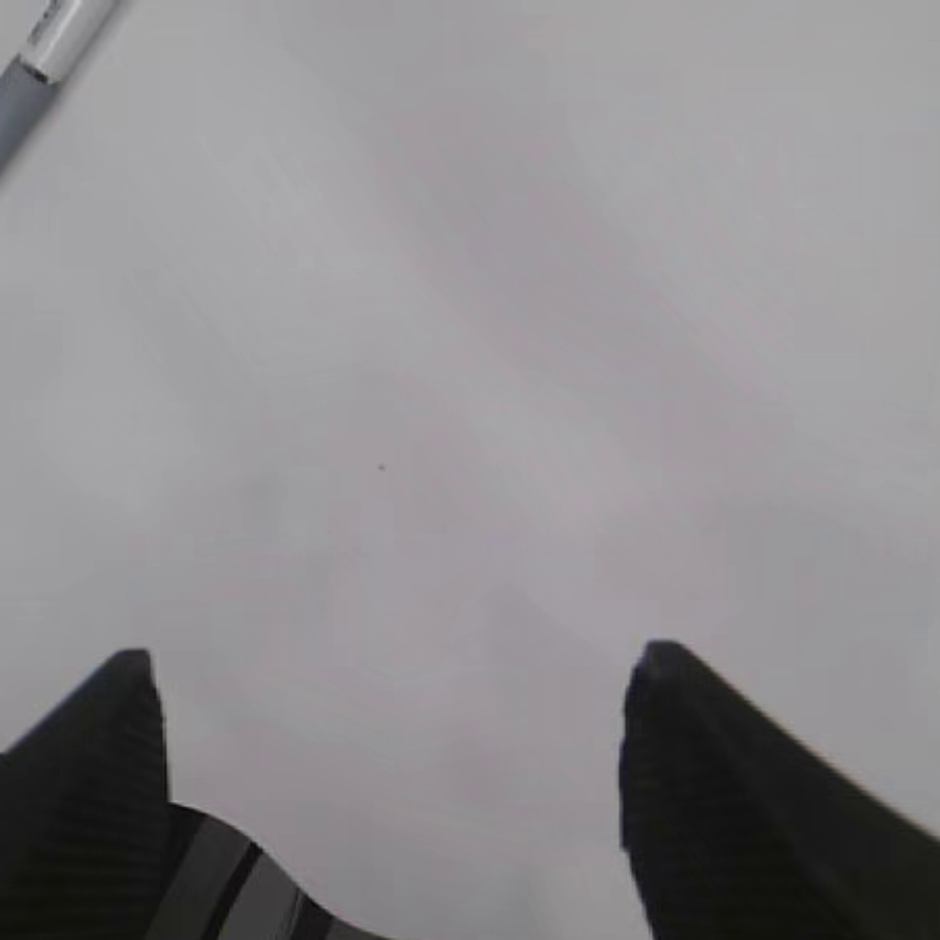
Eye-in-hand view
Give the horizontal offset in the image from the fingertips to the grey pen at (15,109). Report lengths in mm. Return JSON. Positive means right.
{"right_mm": -88}

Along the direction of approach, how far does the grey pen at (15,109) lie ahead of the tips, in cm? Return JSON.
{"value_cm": 17}

